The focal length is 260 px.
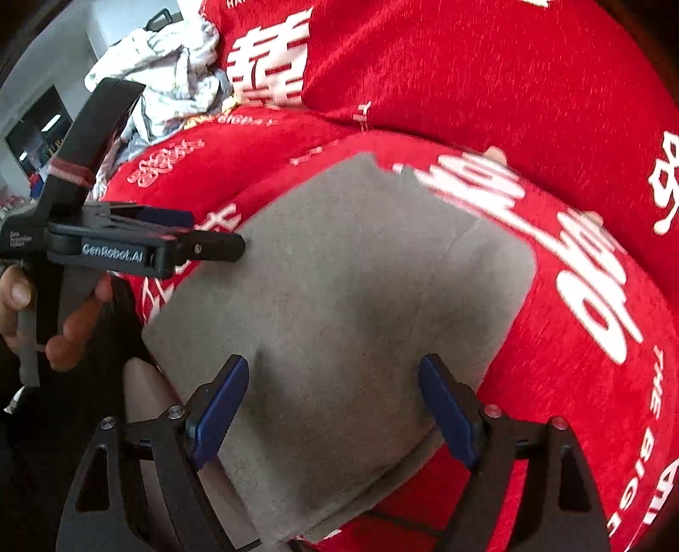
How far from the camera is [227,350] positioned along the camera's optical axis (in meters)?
0.142

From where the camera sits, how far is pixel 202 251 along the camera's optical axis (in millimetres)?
130

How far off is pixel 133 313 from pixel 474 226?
43.4cm

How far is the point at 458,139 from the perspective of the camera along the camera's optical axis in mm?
337

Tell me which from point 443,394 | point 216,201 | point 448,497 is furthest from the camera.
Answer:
point 216,201

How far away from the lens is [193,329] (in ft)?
0.509

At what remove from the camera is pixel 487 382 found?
151 millimetres

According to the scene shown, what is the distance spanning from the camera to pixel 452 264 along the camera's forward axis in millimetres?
155

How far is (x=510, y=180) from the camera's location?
29.8 cm

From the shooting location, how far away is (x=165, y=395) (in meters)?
0.246

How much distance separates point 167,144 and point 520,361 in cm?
81.1

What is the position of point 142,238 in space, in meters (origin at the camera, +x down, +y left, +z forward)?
(-0.022, 0.085, 0.092)

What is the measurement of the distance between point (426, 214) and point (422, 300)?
0.296ft

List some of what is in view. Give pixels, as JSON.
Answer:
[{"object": "red cover", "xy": [594, 297]}]

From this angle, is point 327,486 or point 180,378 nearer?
point 327,486

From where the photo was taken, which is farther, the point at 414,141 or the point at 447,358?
the point at 414,141

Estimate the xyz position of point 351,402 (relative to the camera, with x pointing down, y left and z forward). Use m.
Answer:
(0.054, -0.008, 0.116)

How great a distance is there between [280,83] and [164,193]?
1.210 ft
